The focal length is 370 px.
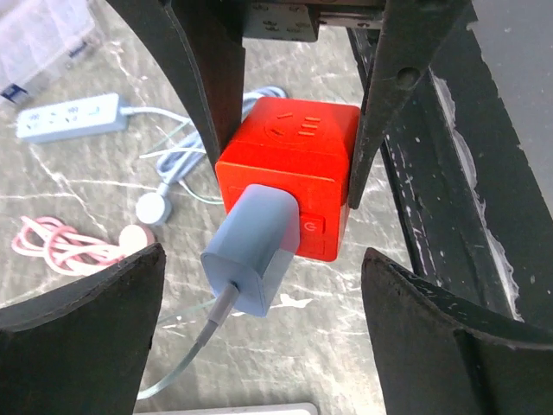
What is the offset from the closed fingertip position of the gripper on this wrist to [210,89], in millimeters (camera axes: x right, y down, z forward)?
(-22, -66, 3)

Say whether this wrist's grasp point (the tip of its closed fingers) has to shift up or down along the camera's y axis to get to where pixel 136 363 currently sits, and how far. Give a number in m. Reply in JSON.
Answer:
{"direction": "down", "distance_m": 0.032}

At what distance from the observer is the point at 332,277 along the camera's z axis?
0.38 m

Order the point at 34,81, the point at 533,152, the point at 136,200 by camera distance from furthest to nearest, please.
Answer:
1. the point at 34,81
2. the point at 136,200
3. the point at 533,152

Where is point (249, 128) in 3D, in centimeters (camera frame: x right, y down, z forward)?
(-1.3, -3.9, 18.3)

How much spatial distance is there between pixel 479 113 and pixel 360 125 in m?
0.28

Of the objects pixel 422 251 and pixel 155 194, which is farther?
pixel 155 194

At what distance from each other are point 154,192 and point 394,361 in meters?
0.41

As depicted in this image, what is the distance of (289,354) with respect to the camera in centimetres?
36.9

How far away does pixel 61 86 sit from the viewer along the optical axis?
570mm

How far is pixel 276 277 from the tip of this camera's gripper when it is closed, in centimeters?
1.6

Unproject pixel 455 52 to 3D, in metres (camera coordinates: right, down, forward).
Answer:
(0.188, -0.163, 0.389)

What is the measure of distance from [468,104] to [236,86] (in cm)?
28.9

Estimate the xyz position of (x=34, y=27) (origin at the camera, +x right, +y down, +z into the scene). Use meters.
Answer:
(-0.368, -0.274, 0.564)

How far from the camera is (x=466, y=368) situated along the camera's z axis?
0.211ft

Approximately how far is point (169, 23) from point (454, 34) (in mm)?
376

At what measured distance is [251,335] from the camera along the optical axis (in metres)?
0.39

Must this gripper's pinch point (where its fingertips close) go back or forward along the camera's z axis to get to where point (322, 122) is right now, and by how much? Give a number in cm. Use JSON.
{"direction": "forward", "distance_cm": 3.3}

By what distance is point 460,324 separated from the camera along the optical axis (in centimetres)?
7.4

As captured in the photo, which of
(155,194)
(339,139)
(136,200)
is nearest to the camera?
(339,139)

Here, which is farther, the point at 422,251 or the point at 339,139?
the point at 422,251

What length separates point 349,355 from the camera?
35.2 cm

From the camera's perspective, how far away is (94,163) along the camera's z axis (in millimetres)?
510

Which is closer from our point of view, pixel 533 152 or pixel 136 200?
pixel 533 152

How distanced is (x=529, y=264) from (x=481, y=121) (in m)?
0.14

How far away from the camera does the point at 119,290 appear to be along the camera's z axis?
10.7 cm

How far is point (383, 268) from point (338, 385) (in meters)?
0.28
